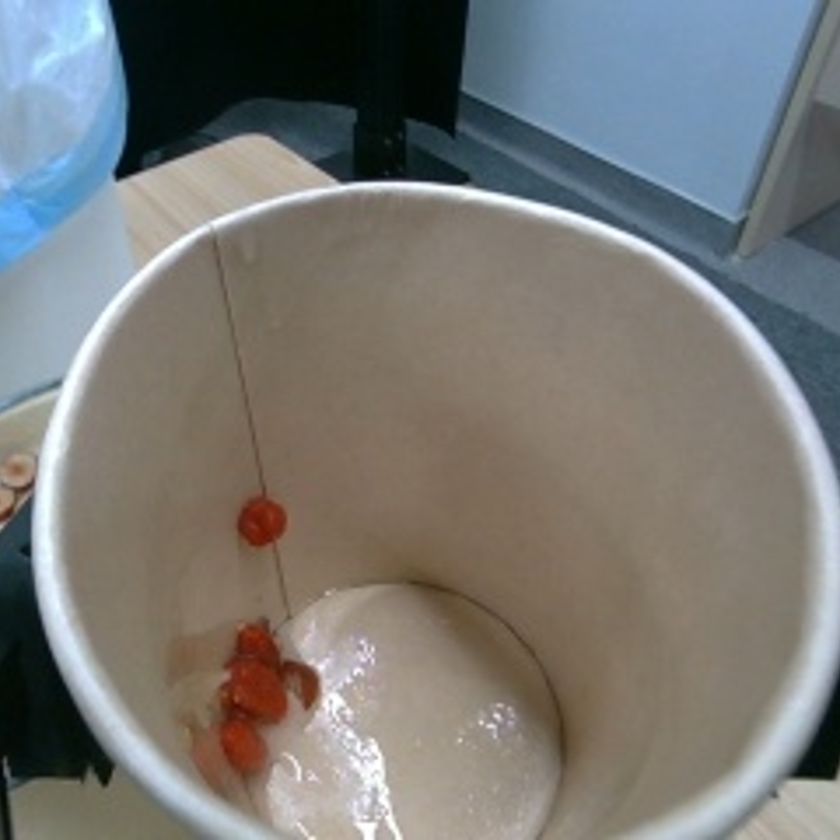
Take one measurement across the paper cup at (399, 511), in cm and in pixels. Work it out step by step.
Real size ≈ 7.2 cm
Edge pixels: (36, 511), (838, 511)
Apparent size = 838 - 36 = 802 px
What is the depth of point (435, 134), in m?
1.91
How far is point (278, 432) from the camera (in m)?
0.13
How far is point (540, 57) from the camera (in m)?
1.67
